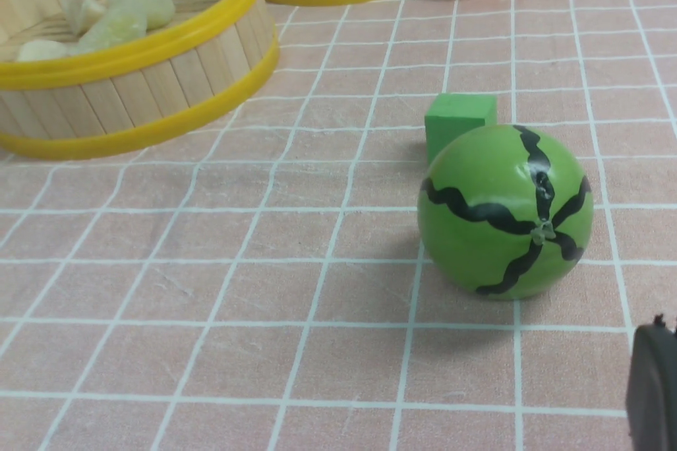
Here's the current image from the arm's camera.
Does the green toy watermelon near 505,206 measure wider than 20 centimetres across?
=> No
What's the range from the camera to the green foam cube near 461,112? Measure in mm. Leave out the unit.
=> 329
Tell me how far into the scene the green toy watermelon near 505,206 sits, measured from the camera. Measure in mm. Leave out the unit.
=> 232
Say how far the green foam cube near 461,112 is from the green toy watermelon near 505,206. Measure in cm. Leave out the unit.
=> 11.1
